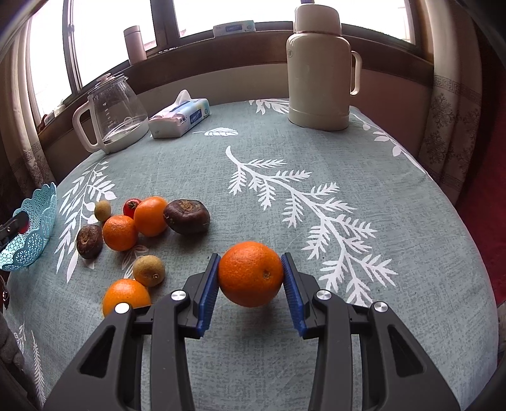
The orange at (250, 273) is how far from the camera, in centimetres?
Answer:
About 9.7cm from the camera.
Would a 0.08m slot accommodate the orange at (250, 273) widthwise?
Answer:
yes
